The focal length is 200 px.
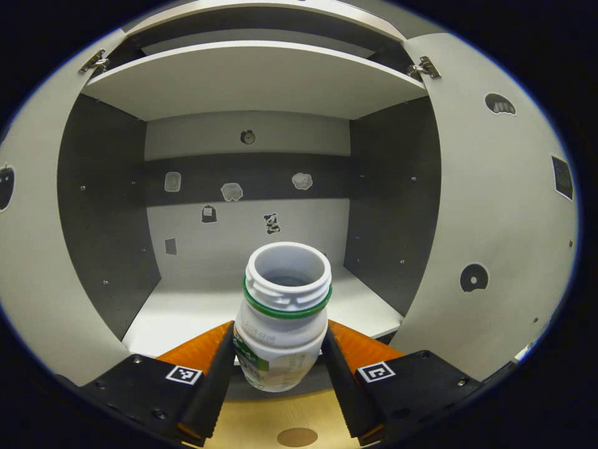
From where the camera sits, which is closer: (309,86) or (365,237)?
(309,86)

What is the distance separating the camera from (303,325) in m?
0.080

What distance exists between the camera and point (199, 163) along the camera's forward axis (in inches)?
14.52

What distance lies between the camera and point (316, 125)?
415 millimetres

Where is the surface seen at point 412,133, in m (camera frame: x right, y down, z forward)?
(0.190, -0.168, 0.256)

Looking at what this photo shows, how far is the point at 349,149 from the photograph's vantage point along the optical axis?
0.454 metres

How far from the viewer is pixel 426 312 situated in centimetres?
23.1

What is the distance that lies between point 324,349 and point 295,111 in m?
0.468

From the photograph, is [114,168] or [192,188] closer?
[114,168]

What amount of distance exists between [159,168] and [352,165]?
0.452 meters

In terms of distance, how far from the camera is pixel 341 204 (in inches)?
19.25

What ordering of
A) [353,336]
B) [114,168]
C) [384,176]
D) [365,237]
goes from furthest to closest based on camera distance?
[365,237], [384,176], [114,168], [353,336]

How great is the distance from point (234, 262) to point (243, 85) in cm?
42.5

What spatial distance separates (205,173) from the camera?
379 mm

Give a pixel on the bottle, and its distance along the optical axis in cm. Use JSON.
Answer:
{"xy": [280, 317], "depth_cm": 7.3}

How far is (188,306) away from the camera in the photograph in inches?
12.20

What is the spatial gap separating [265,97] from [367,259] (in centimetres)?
43.5

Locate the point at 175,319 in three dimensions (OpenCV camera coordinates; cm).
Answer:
(-21.2, 19.1, 26.2)
